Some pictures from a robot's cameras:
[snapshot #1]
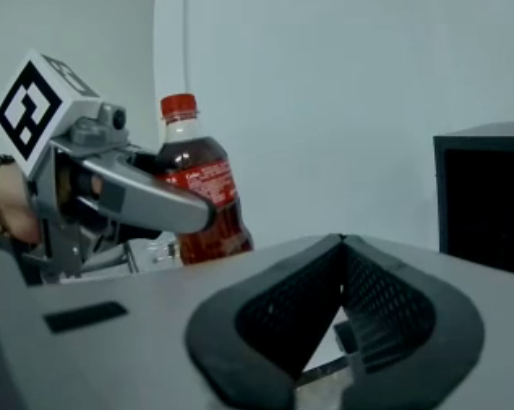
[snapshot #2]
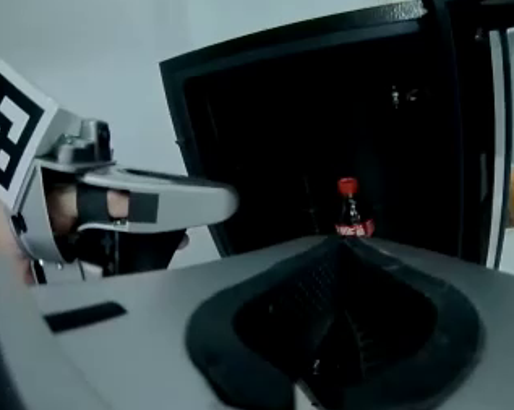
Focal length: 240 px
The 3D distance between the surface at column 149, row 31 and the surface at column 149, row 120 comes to 25.1 cm.
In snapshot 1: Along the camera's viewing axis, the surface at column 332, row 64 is 74.3 cm out.
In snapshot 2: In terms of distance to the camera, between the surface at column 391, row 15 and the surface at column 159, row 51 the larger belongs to the surface at column 159, row 51.
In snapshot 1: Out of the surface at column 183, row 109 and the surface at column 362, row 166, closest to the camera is the surface at column 183, row 109.
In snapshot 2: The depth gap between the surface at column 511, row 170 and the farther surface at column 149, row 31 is 46.0 cm.
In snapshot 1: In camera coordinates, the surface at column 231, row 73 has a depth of 73.6 cm.
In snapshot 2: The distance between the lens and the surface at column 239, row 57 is 26.3 cm.
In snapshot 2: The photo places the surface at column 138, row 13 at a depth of 55.3 cm.
